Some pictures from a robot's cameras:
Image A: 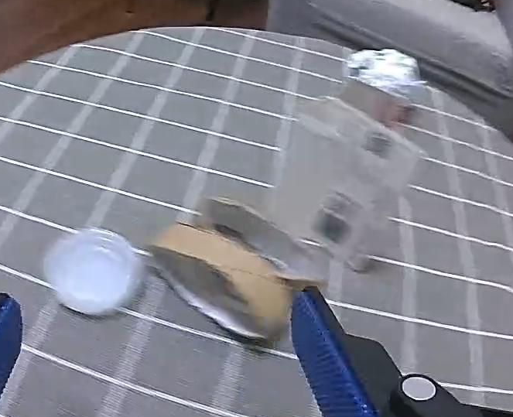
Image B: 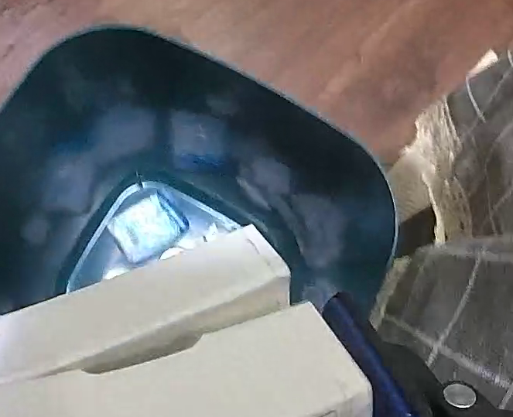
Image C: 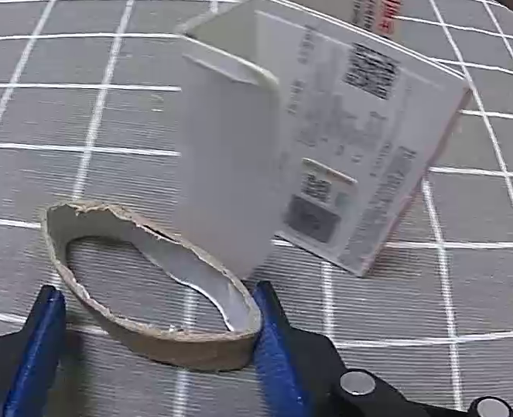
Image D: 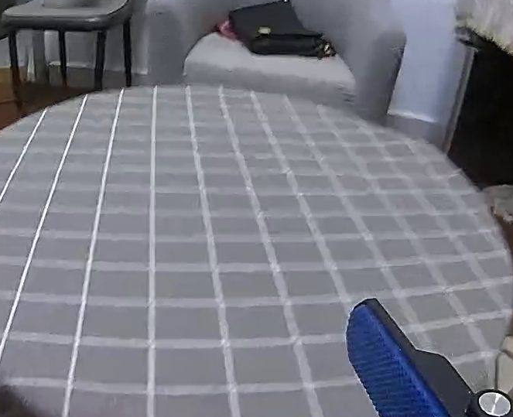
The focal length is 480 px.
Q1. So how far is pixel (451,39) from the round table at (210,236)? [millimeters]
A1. Looks like 1740mm.

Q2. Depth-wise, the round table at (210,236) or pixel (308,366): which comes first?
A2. Looks like pixel (308,366).

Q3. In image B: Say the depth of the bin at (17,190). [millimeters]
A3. Estimated at 297mm.

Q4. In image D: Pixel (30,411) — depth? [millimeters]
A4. Estimated at 200mm.

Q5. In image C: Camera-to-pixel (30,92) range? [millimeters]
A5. Close to 170mm.

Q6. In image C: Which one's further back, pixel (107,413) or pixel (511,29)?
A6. Farther: pixel (511,29)

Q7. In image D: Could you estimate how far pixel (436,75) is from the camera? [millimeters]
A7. It's about 1792mm away.

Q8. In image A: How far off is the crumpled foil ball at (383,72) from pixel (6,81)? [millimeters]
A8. approx 264mm

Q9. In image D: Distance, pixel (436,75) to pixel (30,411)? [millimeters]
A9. Approximately 1914mm.

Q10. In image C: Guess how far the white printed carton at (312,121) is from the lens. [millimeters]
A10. It's about 111mm away.

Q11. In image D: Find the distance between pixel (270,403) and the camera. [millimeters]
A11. Pixel (270,403) sits about 227mm away.

